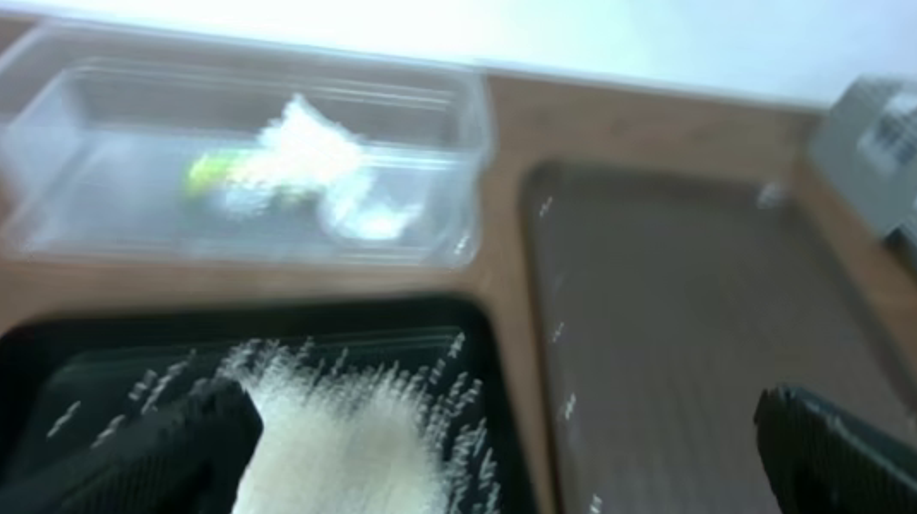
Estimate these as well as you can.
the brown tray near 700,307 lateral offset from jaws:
160 mm right
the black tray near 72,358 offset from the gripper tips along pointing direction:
181 mm
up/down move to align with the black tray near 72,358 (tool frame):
144 mm down
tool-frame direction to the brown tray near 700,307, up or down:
down
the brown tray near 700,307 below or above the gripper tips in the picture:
above
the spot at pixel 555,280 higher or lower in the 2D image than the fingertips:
higher
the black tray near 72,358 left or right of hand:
left
